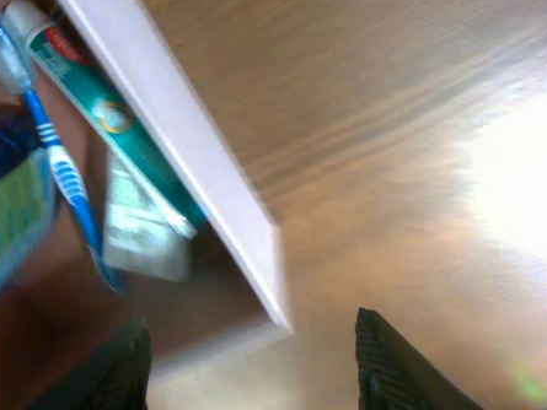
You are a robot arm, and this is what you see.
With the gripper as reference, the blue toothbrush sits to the left.
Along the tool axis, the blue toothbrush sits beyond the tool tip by 13.5 centimeters.
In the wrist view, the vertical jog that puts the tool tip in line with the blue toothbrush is 4.9 centimeters up.
